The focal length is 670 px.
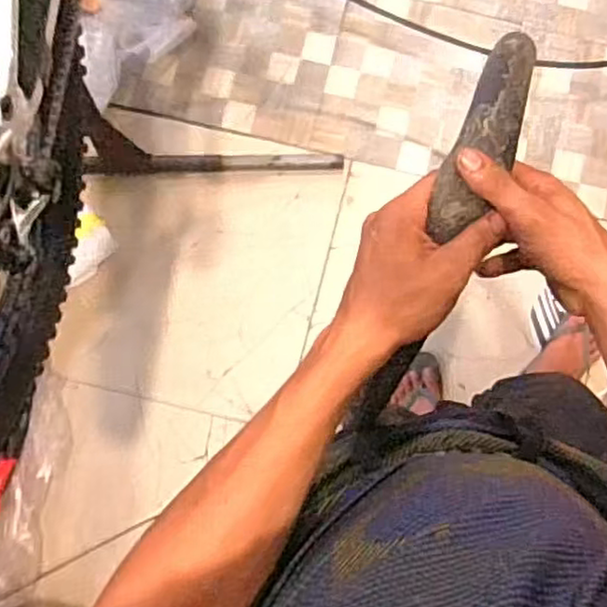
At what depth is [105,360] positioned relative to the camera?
4.957 feet

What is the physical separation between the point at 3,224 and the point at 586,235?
441mm

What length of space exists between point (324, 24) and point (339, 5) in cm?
5.6

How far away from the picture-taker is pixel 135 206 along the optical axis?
4.944ft

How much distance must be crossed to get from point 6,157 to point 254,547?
0.349m

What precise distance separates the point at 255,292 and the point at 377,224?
1.079 metres

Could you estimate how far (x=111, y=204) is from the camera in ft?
4.935

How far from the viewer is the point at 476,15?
4.696ft

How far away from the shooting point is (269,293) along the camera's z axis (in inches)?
58.73

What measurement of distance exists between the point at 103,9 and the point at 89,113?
25.1 centimetres

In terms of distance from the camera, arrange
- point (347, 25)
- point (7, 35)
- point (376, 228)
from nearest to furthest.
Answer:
point (376, 228) → point (7, 35) → point (347, 25)

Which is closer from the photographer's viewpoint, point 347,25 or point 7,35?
point 7,35

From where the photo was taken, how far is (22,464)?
4.859 feet

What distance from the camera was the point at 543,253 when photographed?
16.37 inches

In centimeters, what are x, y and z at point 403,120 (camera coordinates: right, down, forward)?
(22.0, -39.7, 141.5)

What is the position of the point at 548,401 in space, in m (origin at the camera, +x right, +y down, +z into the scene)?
(0.359, 0.141, 0.941)

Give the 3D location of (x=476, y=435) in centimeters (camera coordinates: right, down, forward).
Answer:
(14.6, 10.9, 54.8)

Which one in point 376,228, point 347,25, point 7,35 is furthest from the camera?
point 347,25

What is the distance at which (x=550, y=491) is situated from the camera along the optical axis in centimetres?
43.7

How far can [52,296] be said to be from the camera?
84.7 centimetres

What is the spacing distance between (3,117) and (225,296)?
97.9cm
